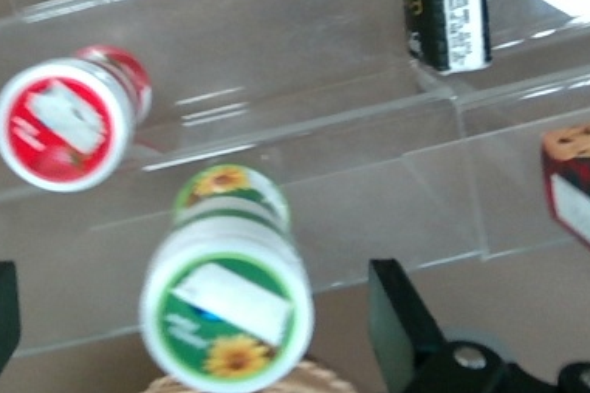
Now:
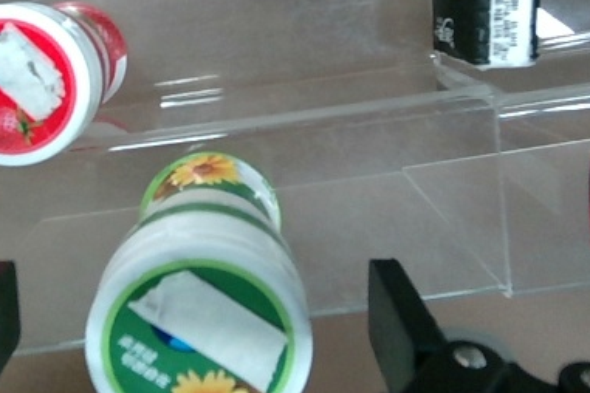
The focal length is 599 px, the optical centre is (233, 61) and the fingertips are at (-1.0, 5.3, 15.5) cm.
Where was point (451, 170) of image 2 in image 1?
[427, 159]
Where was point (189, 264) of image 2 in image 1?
[213, 257]
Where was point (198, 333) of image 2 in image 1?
[224, 307]
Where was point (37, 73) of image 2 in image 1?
[82, 117]
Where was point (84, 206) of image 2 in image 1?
[127, 215]
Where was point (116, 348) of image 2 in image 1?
[165, 324]
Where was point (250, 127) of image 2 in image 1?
[257, 141]
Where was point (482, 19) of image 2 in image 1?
[440, 33]
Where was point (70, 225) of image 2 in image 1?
[116, 230]
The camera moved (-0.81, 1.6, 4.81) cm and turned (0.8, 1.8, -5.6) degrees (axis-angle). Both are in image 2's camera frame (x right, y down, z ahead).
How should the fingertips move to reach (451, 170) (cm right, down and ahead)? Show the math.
In image 1: (427, 159)
Lens distortion: small
With the camera's turn undone = (427, 159) rotated by (-0.8, -1.8, 5.6) degrees = (396, 184)
Shift in x = 396 - 451 = -55 px
Pixels from centre = 396 - 233 = 163 px
Depth = (focal length × move right - pixels from centre × move ahead) / shift = (599 × (-0.81) - 163 × 4.81) / (-55) = (-485.19 - 784.03) / (-55) = -1269.22 / (-55) = 23.1 cm
Right of the camera = (x - centre x) × depth / focal length = (451 - 233) × 23.1 / 599 = 8.4 cm
Down from the camera = (y - centre y) × depth / focal length = (170 - 61) × 23.1 / 599 = 4.2 cm
Offset = (right, down, depth) - fingertips = (8.4, 4.2, 23.1) - (-1.0, 5.3, 15.5) = (9.4, -1.1, 7.6) cm
Between the fingers? no
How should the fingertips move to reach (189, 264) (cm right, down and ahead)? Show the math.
In image 1: (213, 257)
Lens distortion: small
With the camera's turn undone = (213, 257) rotated by (-0.8, -1.8, 5.6) degrees = (174, 263)
Shift in x = 174 - 189 = -15 px
Pixels from centre = 174 - 233 = -59 px
Depth = (focal length × move right - pixels from centre × move ahead) / shift = (599 × (-0.81) - (-59) × 4.81) / (-15) = (-485.19 - (-283.79)) / (-15) = -201.4 / (-15) = 13.4 cm
Right of the camera = (x - centre x) × depth / focal length = (189 - 233) × 13.4 / 599 = -1.0 cm
Down from the camera = (y - centre y) × depth / focal length = (264 - 61) × 13.4 / 599 = 4.5 cm
Offset = (right, down, depth) - fingertips = (-1.0, 4.5, 13.4) - (-1.0, 5.3, 15.5) = (0.0, -0.8, -2.1) cm
Between the fingers? maybe
